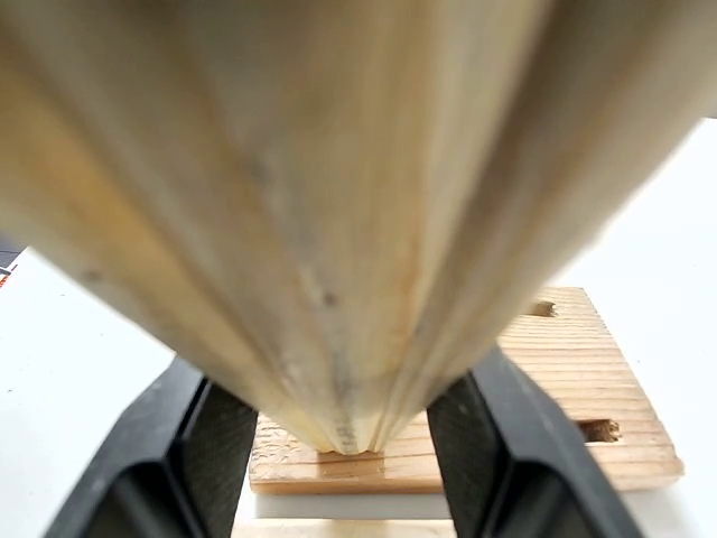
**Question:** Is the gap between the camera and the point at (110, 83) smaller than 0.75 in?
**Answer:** no

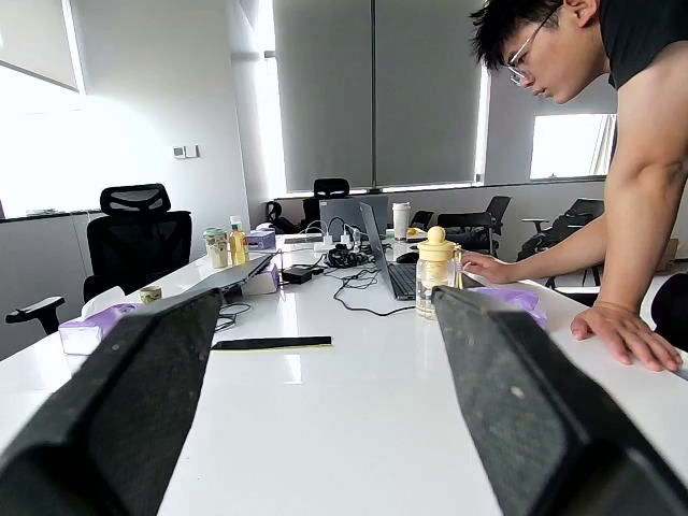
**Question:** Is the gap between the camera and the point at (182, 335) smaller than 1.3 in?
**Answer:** no

